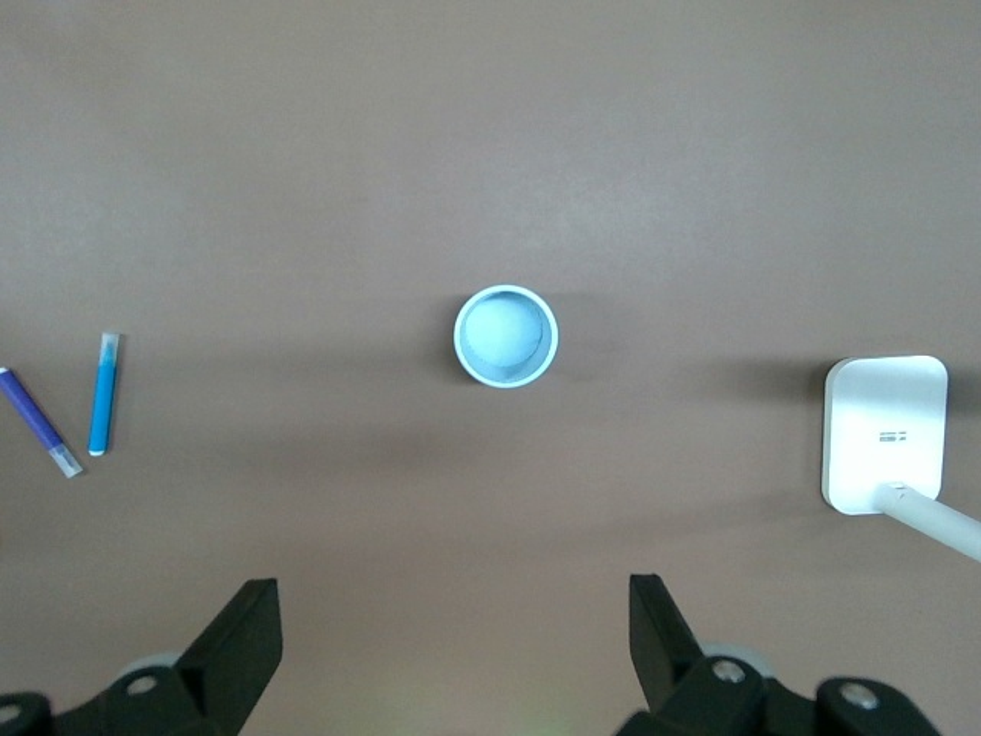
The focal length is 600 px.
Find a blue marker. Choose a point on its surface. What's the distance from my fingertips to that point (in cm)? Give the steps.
Where the fingertips would meet: at (454, 586), depth ≈ 16.4 cm
Blue marker: at (111, 341), depth ≈ 60.7 cm
Ahead = object depth - fingertip depth = 60.7 - 16.4 = 44.3 cm
Right of the fingertips ≈ -38.5 cm
Down from the fingertips ≈ -9.0 cm
Straight-line distance = √(ahead² + right² + down²) = √(44.3² + (-38.5)² + (-9.0)²) = 59.4 cm
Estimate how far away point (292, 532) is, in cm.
64.5
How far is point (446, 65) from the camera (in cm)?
56.9
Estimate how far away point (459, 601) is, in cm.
65.9
